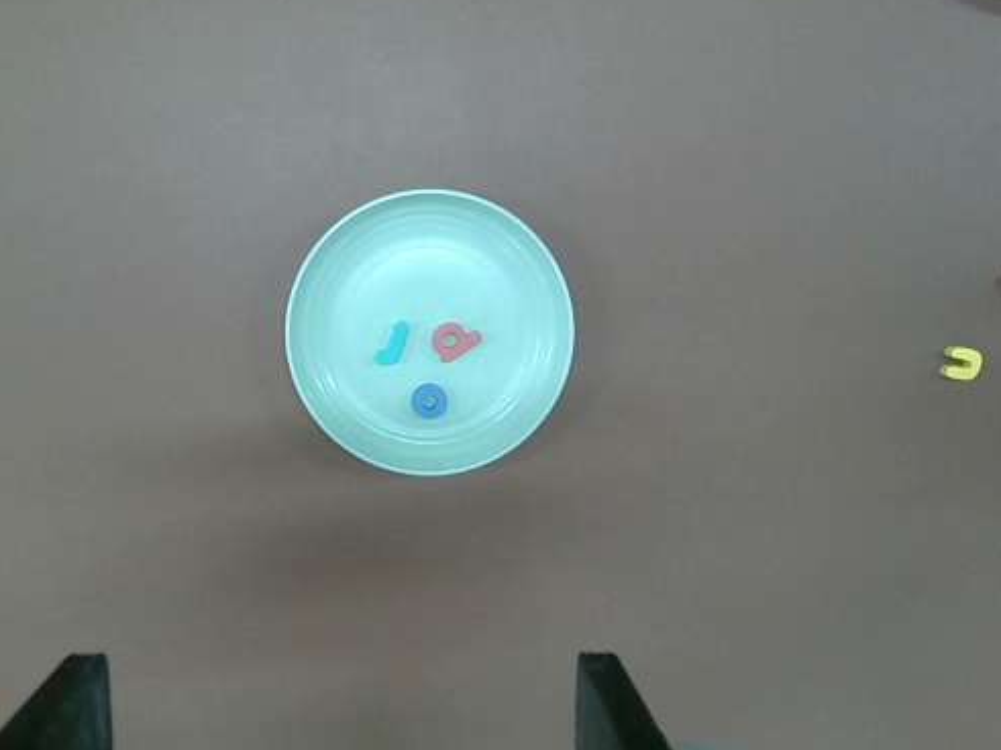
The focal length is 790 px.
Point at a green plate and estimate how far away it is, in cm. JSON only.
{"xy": [427, 316], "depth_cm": 55.9}
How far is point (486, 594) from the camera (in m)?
0.599
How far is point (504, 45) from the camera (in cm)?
53.7
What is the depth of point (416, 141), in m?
0.546
